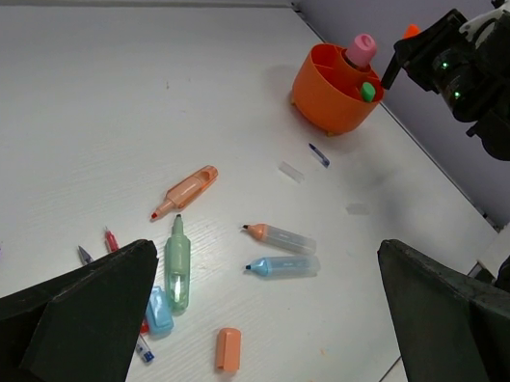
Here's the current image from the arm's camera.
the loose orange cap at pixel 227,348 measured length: 0.042 metres
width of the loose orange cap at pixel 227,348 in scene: 0.025 metres
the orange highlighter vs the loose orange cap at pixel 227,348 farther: the orange highlighter
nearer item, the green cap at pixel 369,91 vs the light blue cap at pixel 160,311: the light blue cap
